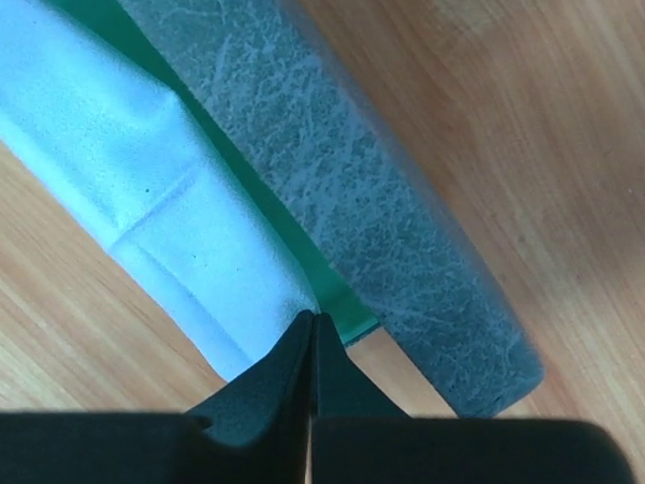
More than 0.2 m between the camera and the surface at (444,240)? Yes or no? no
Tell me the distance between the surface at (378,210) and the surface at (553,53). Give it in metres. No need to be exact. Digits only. 0.10
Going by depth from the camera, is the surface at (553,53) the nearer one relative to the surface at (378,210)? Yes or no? no
